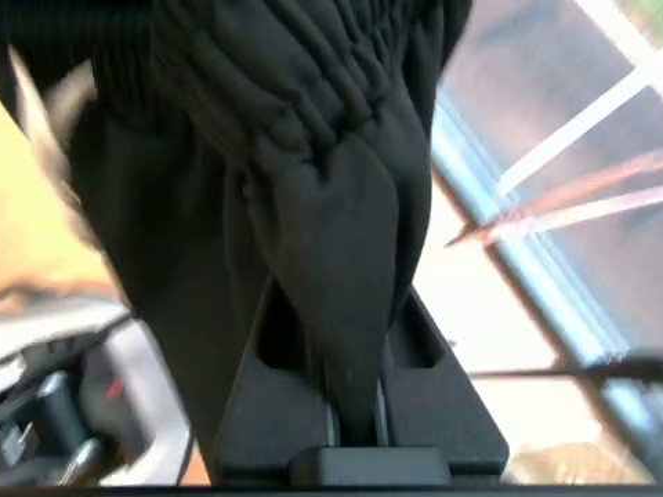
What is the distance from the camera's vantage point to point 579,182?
1.12 metres

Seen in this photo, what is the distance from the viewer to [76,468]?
83.1 centimetres

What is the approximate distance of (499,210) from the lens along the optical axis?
4.238ft

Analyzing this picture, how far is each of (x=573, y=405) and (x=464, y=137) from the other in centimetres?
77.4

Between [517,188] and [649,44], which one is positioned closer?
[649,44]

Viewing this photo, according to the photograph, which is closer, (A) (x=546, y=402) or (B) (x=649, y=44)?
(B) (x=649, y=44)

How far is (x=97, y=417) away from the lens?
86.0cm

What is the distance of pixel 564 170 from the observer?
3.754 ft

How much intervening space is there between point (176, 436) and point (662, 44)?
3.784ft

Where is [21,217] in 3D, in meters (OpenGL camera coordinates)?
(-0.839, 0.084, -1.134)

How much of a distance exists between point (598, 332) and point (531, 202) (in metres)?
0.39

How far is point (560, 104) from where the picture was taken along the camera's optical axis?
1050 millimetres

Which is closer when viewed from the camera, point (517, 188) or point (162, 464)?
point (162, 464)

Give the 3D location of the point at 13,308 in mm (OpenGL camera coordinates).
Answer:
(-668, -126, -876)

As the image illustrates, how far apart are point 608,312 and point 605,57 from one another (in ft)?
2.14

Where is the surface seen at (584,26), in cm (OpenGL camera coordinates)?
(49.6, 43.6, -90.9)

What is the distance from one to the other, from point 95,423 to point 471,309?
3.088 ft

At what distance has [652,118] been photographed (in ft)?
2.92

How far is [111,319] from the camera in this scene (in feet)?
2.92

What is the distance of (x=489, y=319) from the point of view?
1.22m

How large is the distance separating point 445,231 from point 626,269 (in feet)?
1.43
